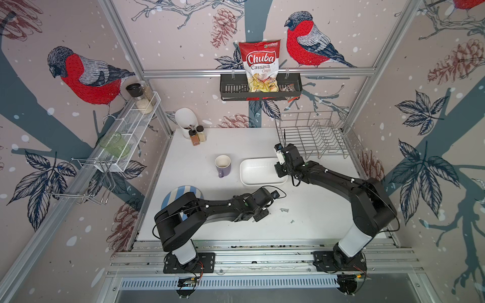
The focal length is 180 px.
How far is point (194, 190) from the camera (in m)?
0.962
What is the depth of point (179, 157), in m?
1.108
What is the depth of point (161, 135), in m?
1.197
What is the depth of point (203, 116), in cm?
118.0
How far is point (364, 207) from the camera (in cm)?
46.7
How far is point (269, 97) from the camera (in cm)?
90.7
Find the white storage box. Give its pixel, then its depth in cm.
(254, 171), 103.4 cm
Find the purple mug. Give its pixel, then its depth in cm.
(222, 162), 98.8 cm
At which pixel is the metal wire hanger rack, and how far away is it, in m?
(92, 180), 0.681 m
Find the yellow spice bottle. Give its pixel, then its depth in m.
(202, 136), 1.147 m
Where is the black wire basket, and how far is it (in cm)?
(233, 88), 95.2 cm
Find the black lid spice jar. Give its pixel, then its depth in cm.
(136, 90), 79.9 cm
